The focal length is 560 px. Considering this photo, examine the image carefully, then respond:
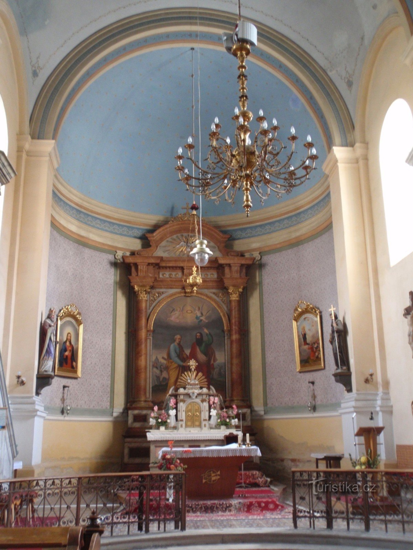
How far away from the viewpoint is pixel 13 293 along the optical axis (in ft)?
30.1

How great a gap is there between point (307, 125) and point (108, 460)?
27.8 ft

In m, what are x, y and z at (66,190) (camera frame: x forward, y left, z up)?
(12.12, 3.05, 1.83)

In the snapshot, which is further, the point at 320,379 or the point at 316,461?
the point at 320,379

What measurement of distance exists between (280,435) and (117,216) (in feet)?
21.0

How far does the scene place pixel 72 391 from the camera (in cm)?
1167

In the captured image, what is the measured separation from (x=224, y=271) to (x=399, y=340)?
5.56 meters

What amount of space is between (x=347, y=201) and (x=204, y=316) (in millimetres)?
4822

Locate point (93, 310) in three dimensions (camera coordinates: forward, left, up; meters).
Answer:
(12.70, 2.58, -0.82)

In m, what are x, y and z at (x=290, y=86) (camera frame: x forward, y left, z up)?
(11.23, -1.69, 3.82)

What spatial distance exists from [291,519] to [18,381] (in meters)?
4.62

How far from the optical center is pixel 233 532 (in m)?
6.37

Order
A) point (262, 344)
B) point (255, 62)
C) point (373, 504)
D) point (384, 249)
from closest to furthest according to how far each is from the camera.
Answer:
1. point (373, 504)
2. point (384, 249)
3. point (255, 62)
4. point (262, 344)

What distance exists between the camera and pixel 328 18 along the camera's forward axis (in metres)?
9.93

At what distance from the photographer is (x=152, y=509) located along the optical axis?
7.24m

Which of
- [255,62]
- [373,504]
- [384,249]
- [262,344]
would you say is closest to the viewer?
[373,504]

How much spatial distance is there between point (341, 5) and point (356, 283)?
15.9 feet

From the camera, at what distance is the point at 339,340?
32.1 feet

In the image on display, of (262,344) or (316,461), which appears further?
(262,344)

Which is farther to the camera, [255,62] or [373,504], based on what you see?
[255,62]

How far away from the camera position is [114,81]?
11.8 metres

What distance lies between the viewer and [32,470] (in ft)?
27.5

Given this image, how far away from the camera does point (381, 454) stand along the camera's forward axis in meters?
8.74
